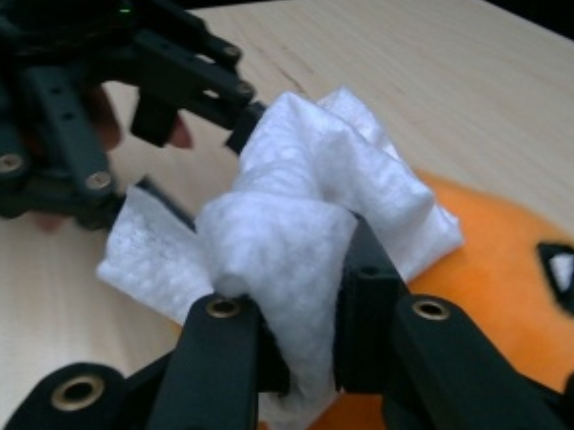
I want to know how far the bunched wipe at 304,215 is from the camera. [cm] 8 cm.
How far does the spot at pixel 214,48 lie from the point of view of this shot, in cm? 17 cm.
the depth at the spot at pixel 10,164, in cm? 11 cm.
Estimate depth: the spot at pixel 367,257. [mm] 79 mm.
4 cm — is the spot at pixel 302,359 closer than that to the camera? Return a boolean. False
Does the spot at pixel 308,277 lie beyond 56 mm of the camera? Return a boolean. True
